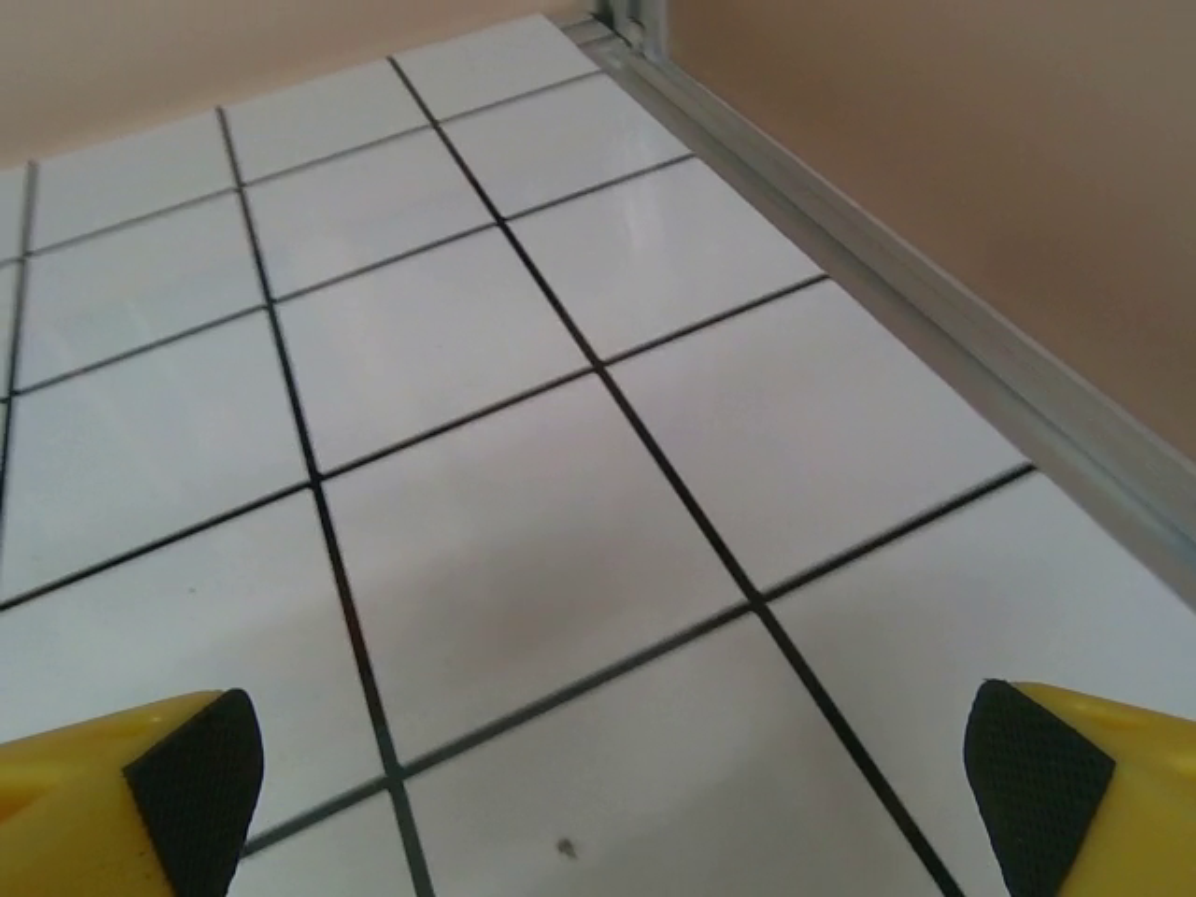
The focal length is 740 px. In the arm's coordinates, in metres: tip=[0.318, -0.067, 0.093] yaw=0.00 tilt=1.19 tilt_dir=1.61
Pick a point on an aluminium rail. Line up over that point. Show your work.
Aluminium rail: pixel (897, 299)
Going straight down, the gripper lands at: (659, 880)
Gap right in the picture ~ 0.096 m
Gap up in the picture ~ 0.178 m
Picture right, in the arm's axes = (cos(yaw), sin(yaw)) = (cos(0.00), sin(0.00)) = (1.000, 0.000)
Picture up, in the arm's axes = (-sin(yaw), cos(yaw)) = (0.000, 1.000)
Move = gap right * picture right + gap up * picture up = 0.096 * (1.000, 0.000) + 0.178 * (0.000, 1.000) = (0.096, 0.178) m
Goal = tip + move = (0.318, -0.067) + (0.096, 0.178) = (0.414, 0.111) m
Length of the move = sqrt(0.096**2 + 0.178**2) = 0.202 m
Lined up to begin with (within 0.02 m)? 0.202 >= 0.02, so no
